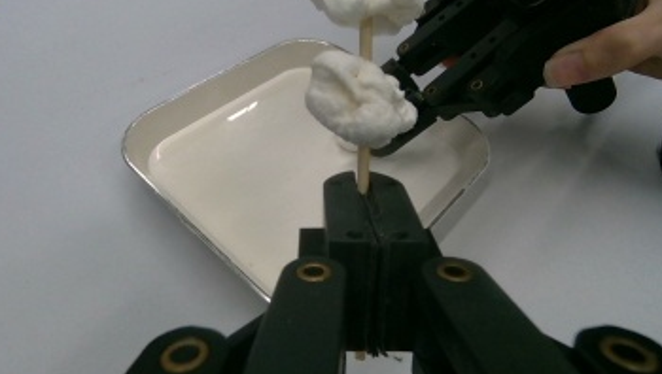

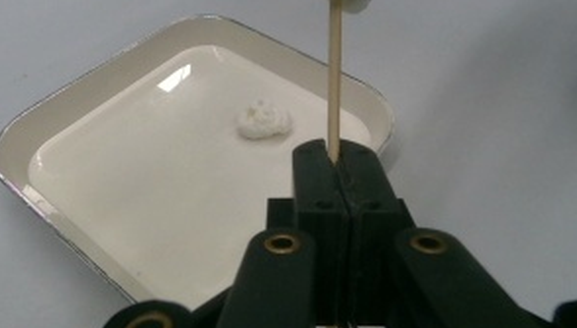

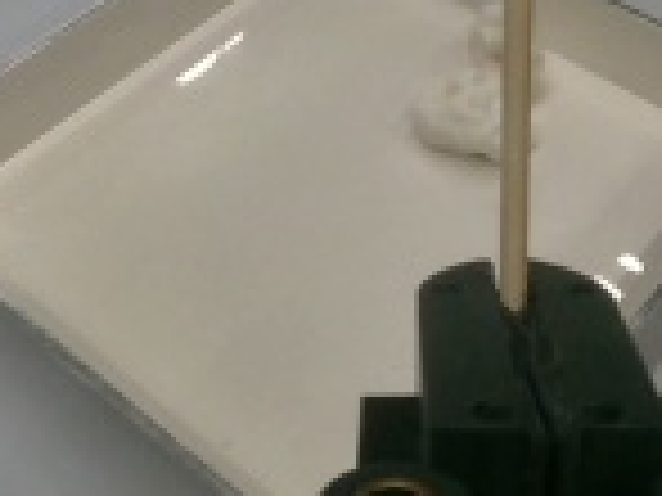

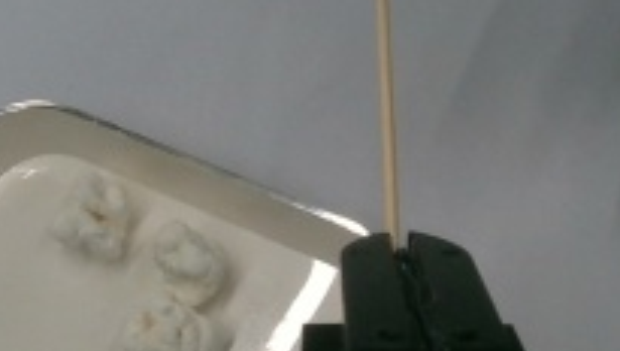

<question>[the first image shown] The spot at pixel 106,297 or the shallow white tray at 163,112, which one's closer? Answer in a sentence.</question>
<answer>The spot at pixel 106,297 is closest.</answer>
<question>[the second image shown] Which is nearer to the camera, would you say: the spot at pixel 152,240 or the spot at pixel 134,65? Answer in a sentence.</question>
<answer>The closer one is the spot at pixel 152,240.</answer>
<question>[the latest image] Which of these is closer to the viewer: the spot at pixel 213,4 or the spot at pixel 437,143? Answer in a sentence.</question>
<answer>The nearer one is the spot at pixel 437,143.</answer>
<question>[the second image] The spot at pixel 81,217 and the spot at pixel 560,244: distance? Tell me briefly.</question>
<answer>~21.1 cm</answer>
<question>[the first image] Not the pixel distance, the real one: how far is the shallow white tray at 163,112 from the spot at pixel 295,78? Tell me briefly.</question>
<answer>Best guess: 9.0 cm.</answer>
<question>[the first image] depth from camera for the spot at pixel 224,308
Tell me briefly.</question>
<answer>Roughly 16.7 cm from the viewpoint.</answer>
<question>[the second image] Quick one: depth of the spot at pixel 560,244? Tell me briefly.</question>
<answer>Close to 18.7 cm.</answer>
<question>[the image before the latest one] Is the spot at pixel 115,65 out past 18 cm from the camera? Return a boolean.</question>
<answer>true</answer>
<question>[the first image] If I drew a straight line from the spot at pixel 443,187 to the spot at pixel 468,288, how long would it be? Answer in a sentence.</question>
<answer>The distance is about 15.4 cm.</answer>
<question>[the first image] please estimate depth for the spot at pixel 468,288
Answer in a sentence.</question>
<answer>It's about 6.8 cm away.</answer>
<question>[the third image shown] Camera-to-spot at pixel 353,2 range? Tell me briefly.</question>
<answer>Close to 26.5 cm.</answer>
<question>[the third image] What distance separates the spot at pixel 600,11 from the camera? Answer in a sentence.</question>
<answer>I'd say 23.6 cm.</answer>
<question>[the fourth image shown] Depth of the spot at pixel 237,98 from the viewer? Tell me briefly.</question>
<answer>21.8 cm.</answer>
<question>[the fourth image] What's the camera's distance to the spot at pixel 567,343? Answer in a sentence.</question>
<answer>It's 17.3 cm away.</answer>
